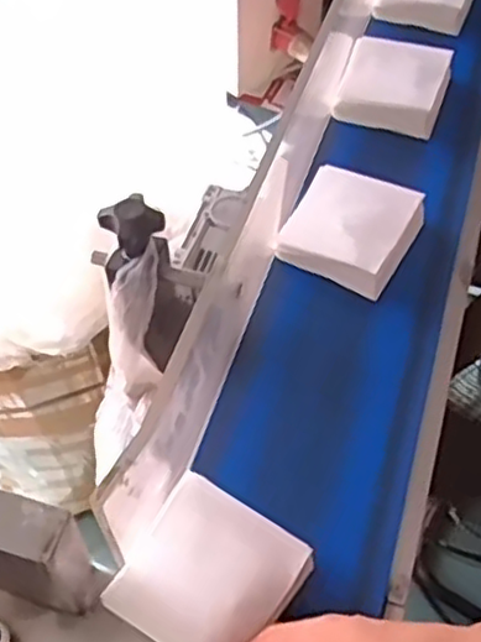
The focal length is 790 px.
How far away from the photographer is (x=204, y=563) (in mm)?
481

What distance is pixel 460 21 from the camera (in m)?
0.842

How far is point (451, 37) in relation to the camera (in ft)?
2.788

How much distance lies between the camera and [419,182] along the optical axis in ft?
2.279

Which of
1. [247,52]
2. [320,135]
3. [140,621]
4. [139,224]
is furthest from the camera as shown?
[247,52]

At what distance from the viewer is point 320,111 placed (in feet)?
2.494

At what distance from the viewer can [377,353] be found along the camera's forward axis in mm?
625

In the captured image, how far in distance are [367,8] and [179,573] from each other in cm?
63.7

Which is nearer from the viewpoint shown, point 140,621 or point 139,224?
point 140,621

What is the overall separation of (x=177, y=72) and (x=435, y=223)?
1455 millimetres

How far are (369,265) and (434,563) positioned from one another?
2.975 ft

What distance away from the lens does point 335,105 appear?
757mm

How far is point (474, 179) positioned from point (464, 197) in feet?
0.117

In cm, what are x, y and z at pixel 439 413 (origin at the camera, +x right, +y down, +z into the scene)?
(14.8, 6.9, 60.3)

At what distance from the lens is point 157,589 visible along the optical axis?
1.552ft

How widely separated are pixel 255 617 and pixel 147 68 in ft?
5.622

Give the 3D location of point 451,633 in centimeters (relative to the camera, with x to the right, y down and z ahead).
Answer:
(9.6, 14.3, 37.2)

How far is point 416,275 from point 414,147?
153 millimetres

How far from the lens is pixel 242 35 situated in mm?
1935

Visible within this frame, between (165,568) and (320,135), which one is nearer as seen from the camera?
(165,568)

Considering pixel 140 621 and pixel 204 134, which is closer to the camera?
pixel 140 621

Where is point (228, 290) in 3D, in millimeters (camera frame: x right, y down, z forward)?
(-9, -22, 564)

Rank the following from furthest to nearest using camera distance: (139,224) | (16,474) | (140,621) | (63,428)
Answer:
(16,474) → (63,428) → (139,224) → (140,621)
